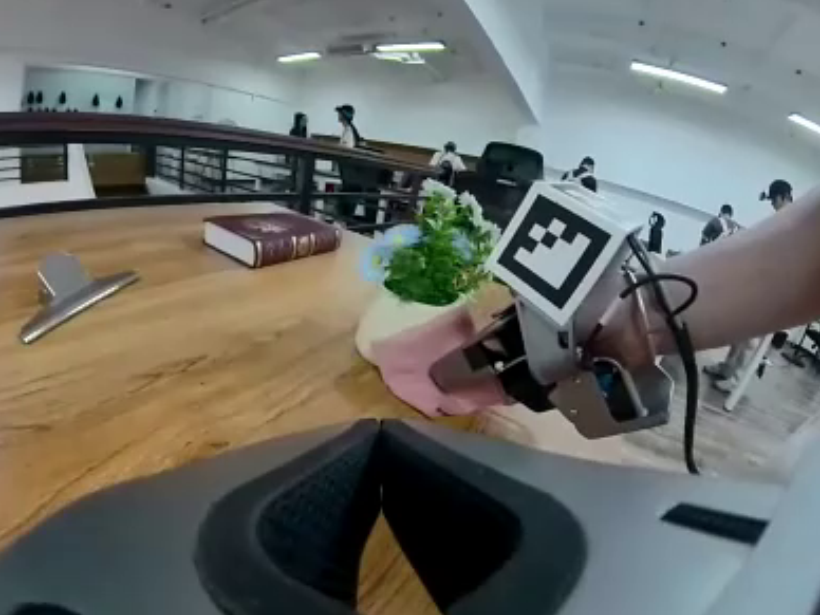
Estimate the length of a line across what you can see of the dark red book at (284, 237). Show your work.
Physical size ≈ 24.8 cm
Endpoints: (206, 244), (338, 233)
Apparent size = √((338 − 206)² + (244 − 233)²) = 132 px
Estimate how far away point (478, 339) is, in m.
0.235
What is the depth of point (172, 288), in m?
0.362
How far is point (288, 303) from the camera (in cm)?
39.7
